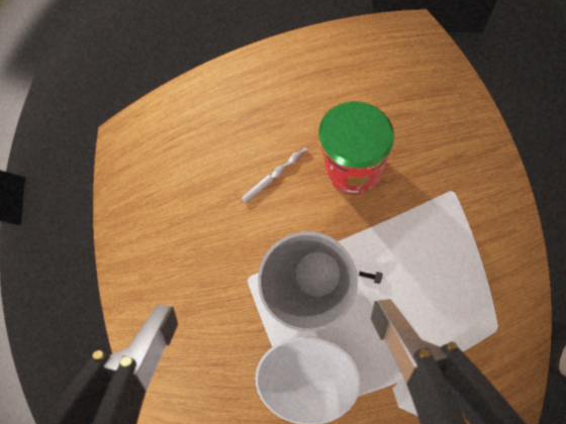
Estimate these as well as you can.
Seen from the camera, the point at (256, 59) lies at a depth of 400 mm.
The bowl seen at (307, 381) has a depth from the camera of 284 mm.
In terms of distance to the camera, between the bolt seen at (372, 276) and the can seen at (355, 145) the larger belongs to the bolt.
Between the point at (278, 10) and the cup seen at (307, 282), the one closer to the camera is the cup seen at (307, 282).
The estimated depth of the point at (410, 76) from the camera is 328 mm.
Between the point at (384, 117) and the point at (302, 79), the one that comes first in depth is the point at (384, 117).
